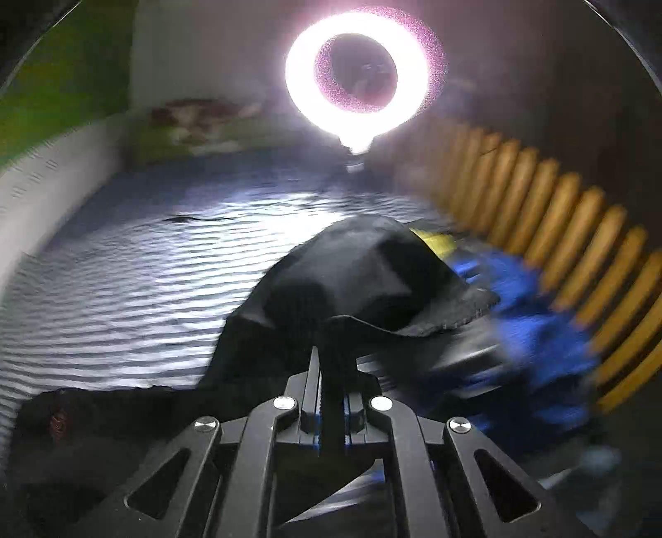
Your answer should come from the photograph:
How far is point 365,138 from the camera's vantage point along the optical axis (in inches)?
17.79

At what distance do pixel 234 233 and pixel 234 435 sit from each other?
48.0 centimetres

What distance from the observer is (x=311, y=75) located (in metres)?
0.385

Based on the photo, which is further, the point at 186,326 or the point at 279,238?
the point at 279,238

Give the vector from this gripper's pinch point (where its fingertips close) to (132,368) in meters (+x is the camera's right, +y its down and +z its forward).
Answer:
(-0.281, 0.089, 0.135)

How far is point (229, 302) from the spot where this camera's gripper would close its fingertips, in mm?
282

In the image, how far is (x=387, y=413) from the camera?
69mm

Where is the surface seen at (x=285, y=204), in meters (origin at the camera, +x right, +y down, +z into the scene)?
(-0.105, -0.183, 0.587)

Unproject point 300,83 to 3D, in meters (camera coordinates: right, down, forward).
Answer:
(-0.059, -0.394, 0.396)

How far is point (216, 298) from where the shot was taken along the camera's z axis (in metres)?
0.370

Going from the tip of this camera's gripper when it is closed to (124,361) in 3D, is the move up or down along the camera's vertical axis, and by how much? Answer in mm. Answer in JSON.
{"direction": "down", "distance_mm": 83}

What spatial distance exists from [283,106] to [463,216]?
955mm

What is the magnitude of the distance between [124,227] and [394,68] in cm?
72.7

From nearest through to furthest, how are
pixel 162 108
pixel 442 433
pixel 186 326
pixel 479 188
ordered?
1. pixel 442 433
2. pixel 186 326
3. pixel 479 188
4. pixel 162 108

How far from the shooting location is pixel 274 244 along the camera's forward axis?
18.39 inches

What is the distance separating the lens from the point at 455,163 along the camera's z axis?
1.742 feet

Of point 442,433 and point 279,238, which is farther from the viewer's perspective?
point 279,238

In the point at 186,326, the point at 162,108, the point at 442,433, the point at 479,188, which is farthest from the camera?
the point at 162,108

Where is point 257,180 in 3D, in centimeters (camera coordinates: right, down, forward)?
(-21.4, -29.7, 69.4)

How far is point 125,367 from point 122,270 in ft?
0.790

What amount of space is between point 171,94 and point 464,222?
137.3 cm

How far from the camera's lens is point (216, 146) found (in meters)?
0.945

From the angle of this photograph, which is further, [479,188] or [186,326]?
[479,188]

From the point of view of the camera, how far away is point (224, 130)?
0.933 meters

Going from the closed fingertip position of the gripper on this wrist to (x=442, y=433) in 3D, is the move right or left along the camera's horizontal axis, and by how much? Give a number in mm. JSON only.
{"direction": "right", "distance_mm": 33}

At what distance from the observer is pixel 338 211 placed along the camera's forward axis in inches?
22.53

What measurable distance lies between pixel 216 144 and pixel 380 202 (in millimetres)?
823
